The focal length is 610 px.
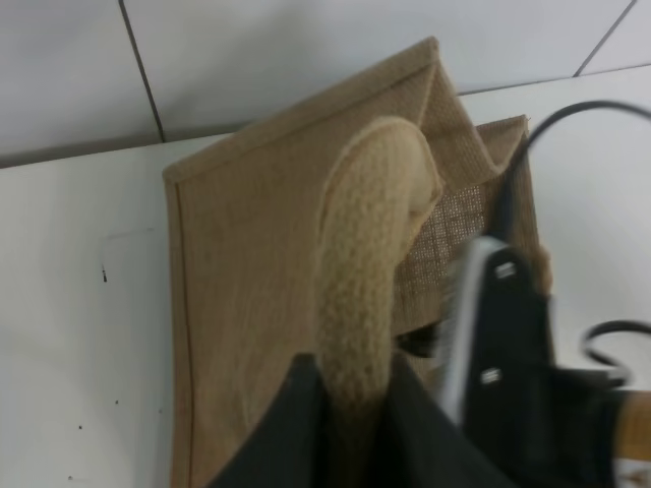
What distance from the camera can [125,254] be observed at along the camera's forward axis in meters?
0.50

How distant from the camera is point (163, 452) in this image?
1.533 ft

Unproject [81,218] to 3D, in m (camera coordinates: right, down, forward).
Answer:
(-0.204, -0.024, 0.508)

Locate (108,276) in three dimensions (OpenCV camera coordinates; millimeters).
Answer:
(-179, 23, 497)

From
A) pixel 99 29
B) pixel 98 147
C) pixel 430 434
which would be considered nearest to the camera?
pixel 430 434

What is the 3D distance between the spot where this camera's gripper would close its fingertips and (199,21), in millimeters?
349

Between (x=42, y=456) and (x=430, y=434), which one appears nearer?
(x=430, y=434)

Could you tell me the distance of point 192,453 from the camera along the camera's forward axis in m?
0.45

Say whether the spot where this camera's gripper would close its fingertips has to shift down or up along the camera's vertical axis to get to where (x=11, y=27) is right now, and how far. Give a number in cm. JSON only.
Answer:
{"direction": "up", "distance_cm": 16.3}

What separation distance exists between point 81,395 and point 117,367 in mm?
32

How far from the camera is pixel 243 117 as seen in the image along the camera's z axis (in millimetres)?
548

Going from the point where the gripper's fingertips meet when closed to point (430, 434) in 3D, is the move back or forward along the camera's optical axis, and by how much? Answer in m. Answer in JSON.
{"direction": "back", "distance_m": 0.034}

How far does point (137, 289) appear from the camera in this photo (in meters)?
0.50

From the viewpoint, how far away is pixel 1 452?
45.3 cm

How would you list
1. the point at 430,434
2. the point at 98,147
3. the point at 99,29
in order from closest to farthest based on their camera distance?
the point at 430,434
the point at 99,29
the point at 98,147

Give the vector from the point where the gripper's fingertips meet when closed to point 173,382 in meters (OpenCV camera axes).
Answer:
(-0.125, 0.074, 0.356)

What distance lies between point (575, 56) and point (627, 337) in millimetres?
256

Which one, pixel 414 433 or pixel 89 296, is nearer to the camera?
pixel 414 433

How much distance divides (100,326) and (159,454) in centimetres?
10.9

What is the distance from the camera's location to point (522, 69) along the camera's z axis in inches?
22.53

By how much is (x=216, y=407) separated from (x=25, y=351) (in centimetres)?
16.3

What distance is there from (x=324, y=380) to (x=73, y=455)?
428 millimetres

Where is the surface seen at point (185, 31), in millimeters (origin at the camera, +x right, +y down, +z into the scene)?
(-97, -145, 415)

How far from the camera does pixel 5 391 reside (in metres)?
0.46

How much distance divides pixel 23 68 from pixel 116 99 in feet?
0.24

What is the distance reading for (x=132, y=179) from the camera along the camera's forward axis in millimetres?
523
